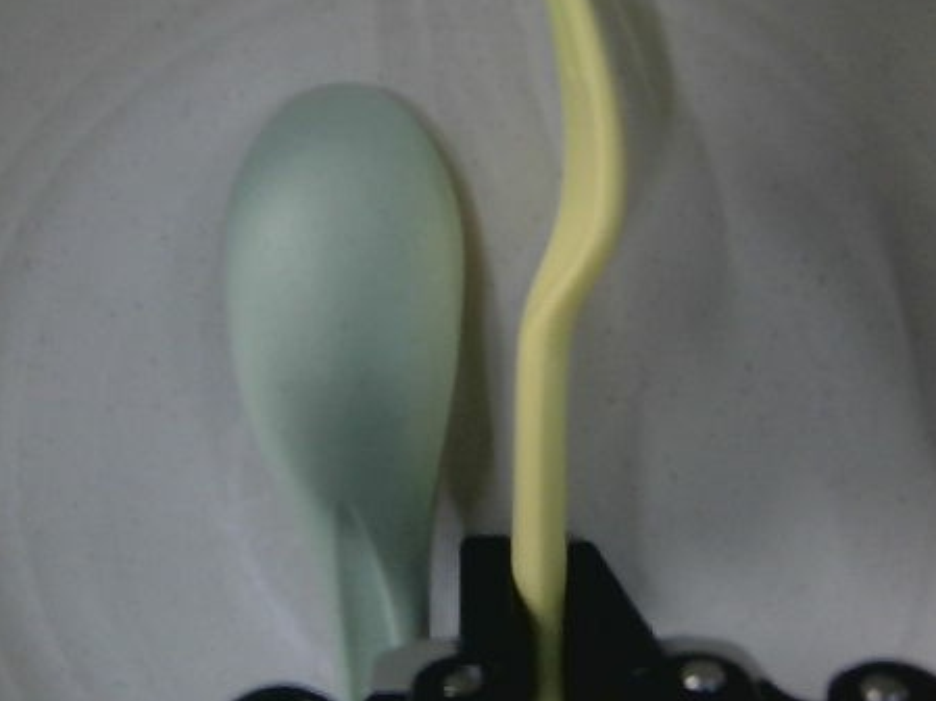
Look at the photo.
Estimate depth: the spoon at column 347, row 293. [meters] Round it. About 0.15 m
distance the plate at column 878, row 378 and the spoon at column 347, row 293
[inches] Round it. About 3 in
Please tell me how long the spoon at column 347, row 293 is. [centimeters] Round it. About 10 cm
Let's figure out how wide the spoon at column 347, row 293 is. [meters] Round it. About 0.03 m
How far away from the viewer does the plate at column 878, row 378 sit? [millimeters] About 147 mm
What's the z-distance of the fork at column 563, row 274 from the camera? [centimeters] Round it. About 15 cm
